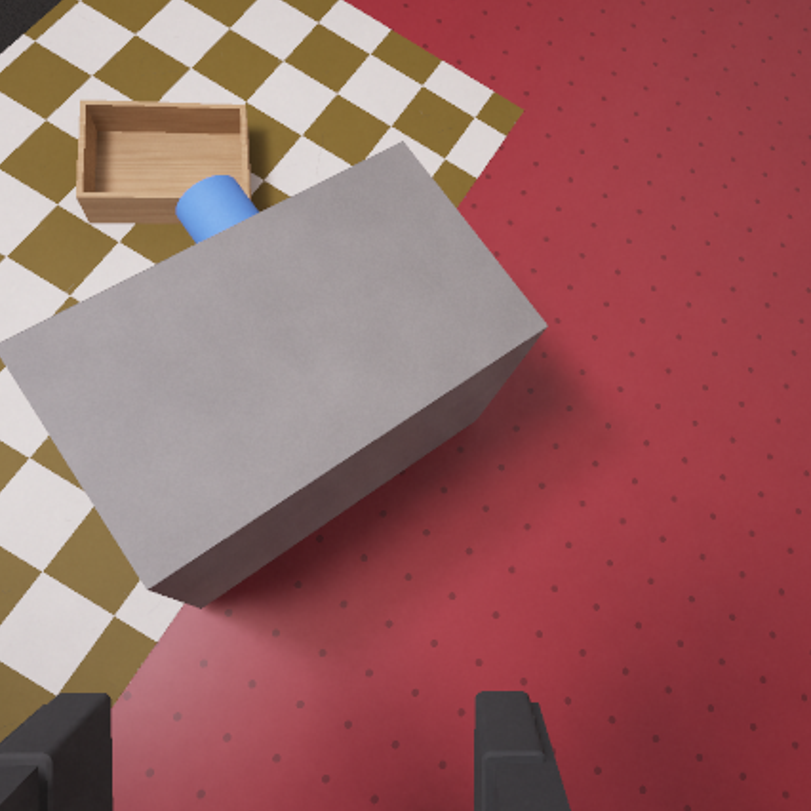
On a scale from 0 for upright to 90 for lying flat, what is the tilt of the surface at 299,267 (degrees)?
90
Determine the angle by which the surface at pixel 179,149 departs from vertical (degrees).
90
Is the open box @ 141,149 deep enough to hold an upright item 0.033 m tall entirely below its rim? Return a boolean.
False
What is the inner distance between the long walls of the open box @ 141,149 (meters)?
0.043
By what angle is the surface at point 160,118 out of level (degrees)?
90
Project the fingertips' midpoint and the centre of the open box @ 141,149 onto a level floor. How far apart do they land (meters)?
0.228
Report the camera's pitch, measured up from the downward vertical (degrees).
19
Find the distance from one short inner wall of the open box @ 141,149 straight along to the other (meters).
0.063
